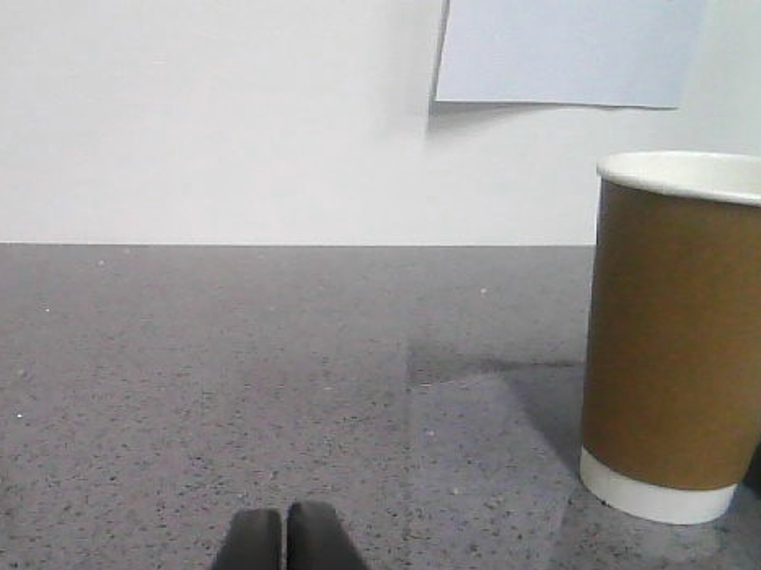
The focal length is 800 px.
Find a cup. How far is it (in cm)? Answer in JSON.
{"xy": [708, 236], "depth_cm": 26.2}
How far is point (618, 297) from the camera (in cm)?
29.8
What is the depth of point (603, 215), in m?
0.298
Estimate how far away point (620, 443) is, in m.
0.314
